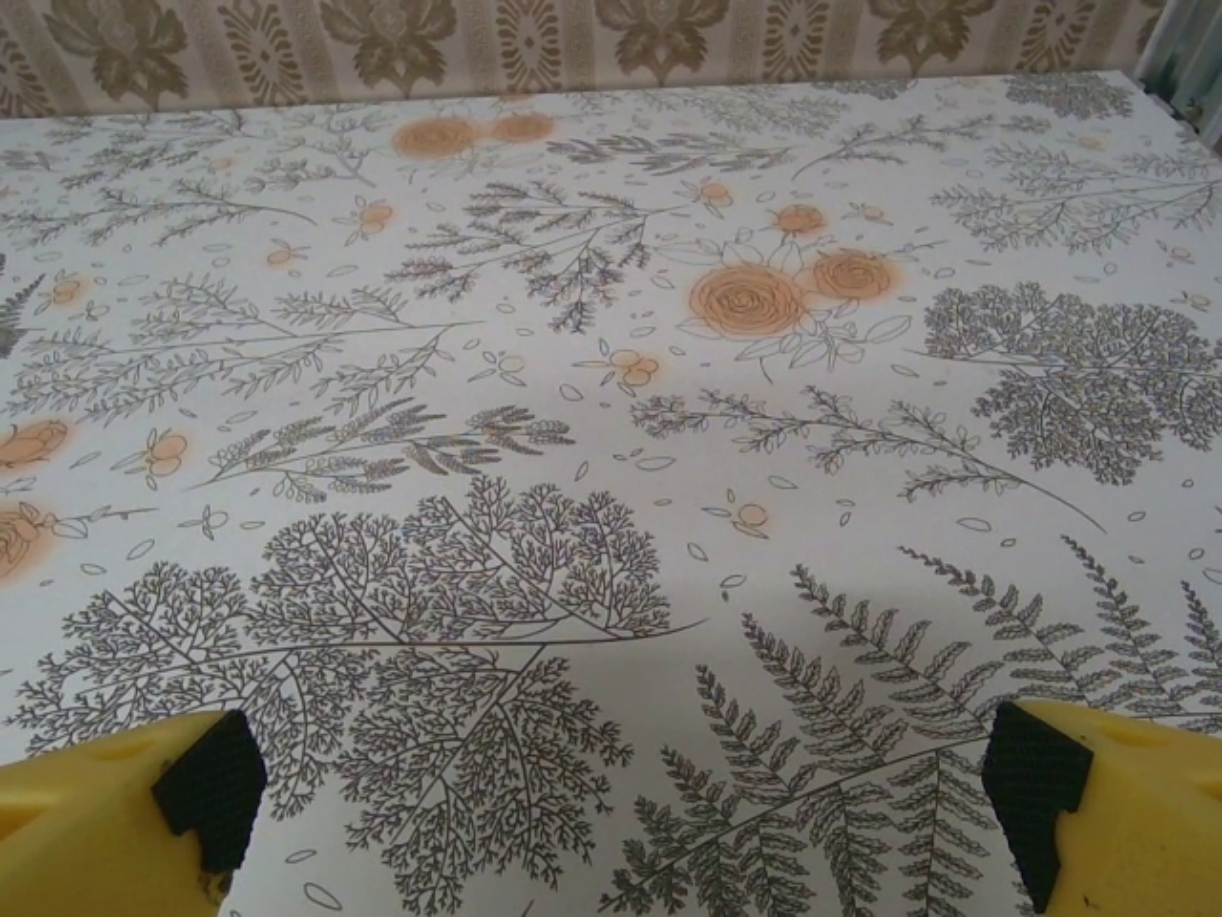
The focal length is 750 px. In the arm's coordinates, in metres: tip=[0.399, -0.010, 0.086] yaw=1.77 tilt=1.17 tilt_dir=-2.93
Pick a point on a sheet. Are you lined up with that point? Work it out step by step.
Sheet: at (621, 476)
Spot straight below the gripper: (637, 882)
Error right in the image: about -0.002 m
Error up in the image: about 0.103 m
Image right, in the arm's axes = (cos(yaw), sin(yaw)) = (cos(1.77), sin(1.77)) = (-0.198, 0.980)
Image up, in the arm's axes = (-sin(yaw), cos(yaw)) = (-0.980, -0.198)
Move = error right * image right + error up * image up = -0.002 * (-0.198, 0.980) + 0.103 * (-0.980, -0.198) = (-0.101, -0.022) m
New position = tip + move = (0.399, -0.010) + (-0.101, -0.022) = (0.298, -0.032) m
Length of the move = sqrt((-0.101)^2 + (-0.022)^2) = 0.103 m
Lined up (within 0.02 m)? 0.103 >= 0.02, so no
